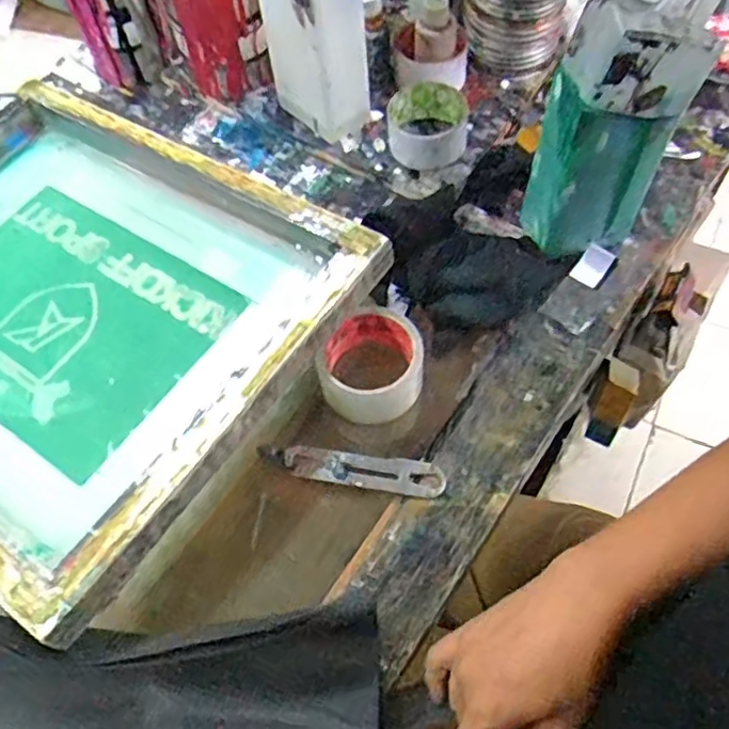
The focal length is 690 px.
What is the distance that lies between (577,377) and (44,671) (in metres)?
0.49

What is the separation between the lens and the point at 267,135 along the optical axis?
78.0cm

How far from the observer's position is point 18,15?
6.969ft

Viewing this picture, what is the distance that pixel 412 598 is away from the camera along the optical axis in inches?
21.10

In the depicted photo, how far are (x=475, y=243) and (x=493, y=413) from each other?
187 mm

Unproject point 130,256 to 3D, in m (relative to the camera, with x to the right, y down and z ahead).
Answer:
(-0.230, -0.106, 0.672)

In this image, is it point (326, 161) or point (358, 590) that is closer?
point (358, 590)

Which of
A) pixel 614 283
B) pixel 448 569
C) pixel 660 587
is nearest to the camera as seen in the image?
pixel 660 587

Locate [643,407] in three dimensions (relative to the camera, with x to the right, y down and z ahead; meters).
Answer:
(0.297, 0.046, 0.738)

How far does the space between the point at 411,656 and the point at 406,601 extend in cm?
4.1

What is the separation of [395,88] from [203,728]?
635 mm

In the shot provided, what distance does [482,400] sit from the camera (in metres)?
0.61

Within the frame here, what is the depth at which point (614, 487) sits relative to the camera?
1.50 meters

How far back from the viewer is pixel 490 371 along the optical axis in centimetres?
64.3

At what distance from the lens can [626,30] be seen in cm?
48.8

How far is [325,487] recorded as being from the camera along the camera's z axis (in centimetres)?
56.9

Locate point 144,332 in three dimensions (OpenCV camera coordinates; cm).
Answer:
(-20.0, -2.9, 62.3)

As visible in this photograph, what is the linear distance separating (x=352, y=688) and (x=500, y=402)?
0.26m

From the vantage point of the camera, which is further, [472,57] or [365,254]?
[472,57]

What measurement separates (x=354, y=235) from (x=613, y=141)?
0.23m

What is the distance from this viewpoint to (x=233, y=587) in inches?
21.24

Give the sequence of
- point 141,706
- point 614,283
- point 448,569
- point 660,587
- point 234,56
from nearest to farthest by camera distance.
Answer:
point 660,587
point 141,706
point 448,569
point 614,283
point 234,56

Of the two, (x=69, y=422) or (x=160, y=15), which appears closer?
(x=69, y=422)
